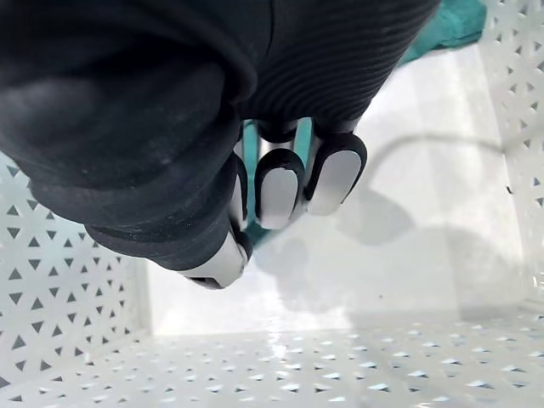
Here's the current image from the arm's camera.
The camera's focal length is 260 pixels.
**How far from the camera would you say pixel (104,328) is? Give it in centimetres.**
18.6 cm

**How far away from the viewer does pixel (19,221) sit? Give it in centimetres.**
15.1 cm

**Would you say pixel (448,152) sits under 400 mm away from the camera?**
yep

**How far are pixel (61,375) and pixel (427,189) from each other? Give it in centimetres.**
27.9 cm

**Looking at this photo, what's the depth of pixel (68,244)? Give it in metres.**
0.155 m

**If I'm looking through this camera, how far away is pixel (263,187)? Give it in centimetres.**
9.7 cm

